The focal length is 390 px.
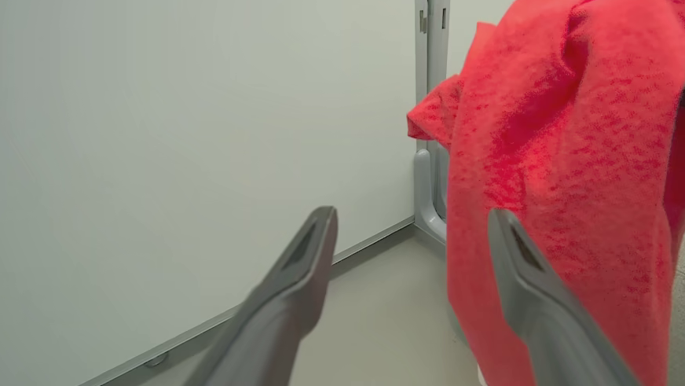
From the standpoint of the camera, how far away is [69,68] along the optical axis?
481mm

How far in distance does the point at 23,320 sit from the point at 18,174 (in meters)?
0.212

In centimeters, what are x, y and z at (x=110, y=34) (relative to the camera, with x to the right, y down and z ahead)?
(-26.5, -18.1, 48.8)

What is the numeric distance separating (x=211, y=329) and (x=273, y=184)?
0.998 ft

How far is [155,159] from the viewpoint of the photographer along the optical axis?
56.6cm

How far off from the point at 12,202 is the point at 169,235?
18.3 cm

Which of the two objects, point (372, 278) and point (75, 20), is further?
point (372, 278)

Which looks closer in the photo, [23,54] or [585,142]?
[585,142]

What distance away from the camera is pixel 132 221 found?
580 millimetres

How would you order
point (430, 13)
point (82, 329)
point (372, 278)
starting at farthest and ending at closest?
point (372, 278) > point (430, 13) > point (82, 329)

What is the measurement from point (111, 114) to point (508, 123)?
1.687 feet

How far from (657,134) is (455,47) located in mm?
711

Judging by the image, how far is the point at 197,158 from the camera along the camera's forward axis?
0.593m

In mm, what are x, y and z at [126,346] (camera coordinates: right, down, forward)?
(-352, 251, 649)

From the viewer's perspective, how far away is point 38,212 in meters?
0.518

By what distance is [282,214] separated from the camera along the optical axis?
2.318ft

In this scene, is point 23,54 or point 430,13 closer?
point 23,54

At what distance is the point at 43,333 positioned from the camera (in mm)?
573

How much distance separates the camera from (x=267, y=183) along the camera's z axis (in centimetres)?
66.7

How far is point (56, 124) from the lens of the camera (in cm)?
49.4

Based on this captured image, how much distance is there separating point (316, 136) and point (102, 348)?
1.584ft

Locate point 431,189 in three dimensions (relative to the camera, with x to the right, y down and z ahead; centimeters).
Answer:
(20.7, -0.9, 87.0)

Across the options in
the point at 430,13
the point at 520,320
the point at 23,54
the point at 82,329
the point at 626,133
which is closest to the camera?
the point at 520,320
